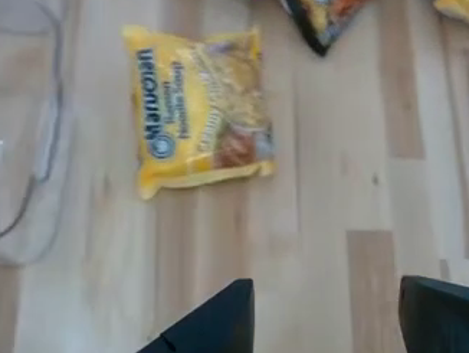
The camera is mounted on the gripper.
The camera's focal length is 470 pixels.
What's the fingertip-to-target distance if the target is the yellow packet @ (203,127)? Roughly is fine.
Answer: 30 centimetres.
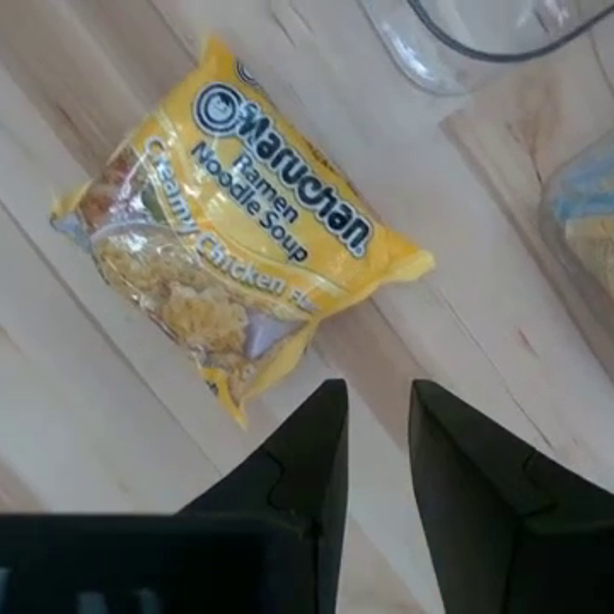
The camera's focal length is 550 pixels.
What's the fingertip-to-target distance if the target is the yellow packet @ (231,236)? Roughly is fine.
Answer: 16 centimetres.
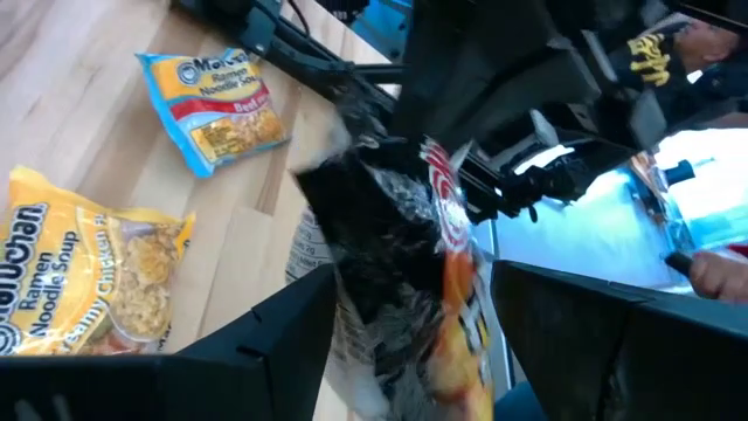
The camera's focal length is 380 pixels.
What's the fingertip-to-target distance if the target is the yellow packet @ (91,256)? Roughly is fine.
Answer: 26 centimetres.
